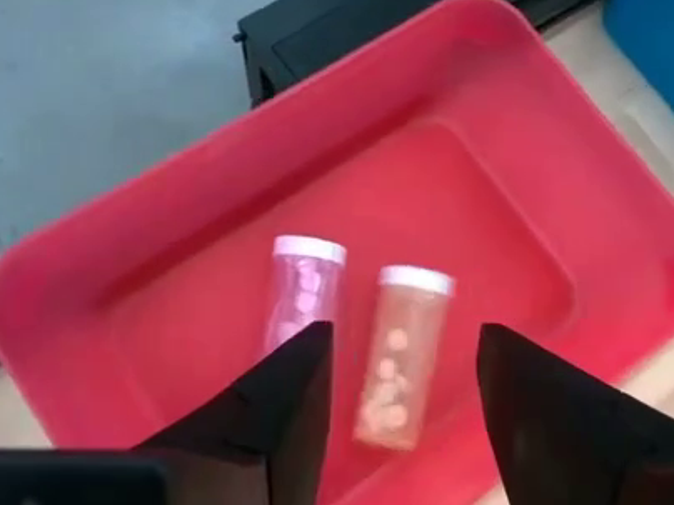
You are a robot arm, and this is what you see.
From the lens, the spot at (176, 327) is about 20.0 centimeters away.
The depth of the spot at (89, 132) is 96.2 centimeters.
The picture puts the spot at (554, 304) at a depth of 21.3 centimeters.
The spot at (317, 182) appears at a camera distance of 21.4 centimeters.
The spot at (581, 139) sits 18.8 centimeters from the camera.
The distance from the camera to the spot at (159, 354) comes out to 19.7 centimeters.
